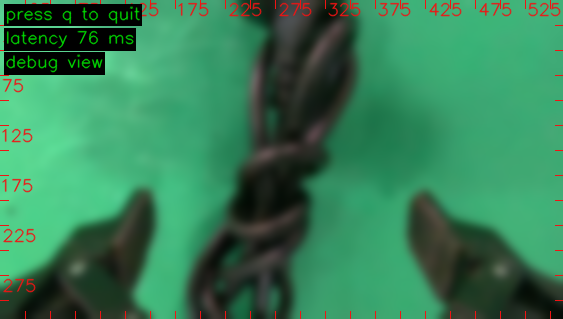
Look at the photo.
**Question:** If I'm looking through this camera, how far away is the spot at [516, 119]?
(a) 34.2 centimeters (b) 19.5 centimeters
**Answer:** b

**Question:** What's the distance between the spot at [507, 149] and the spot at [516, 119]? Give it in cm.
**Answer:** 1.5 centimeters.

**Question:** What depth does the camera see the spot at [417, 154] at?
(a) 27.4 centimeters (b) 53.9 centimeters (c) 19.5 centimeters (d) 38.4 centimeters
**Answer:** c

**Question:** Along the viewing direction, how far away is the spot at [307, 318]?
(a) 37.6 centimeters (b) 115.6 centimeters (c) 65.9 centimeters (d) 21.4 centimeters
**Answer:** d

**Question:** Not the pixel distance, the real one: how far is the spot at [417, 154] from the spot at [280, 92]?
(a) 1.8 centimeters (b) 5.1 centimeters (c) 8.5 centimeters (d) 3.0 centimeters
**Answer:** c

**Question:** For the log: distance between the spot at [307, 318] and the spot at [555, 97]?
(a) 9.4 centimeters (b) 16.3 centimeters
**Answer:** b

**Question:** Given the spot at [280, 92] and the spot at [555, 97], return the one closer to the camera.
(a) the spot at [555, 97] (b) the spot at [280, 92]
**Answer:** b

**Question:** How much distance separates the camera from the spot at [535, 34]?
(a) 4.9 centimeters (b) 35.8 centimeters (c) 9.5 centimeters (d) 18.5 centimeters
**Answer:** d

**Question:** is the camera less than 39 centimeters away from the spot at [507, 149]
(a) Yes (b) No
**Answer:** a

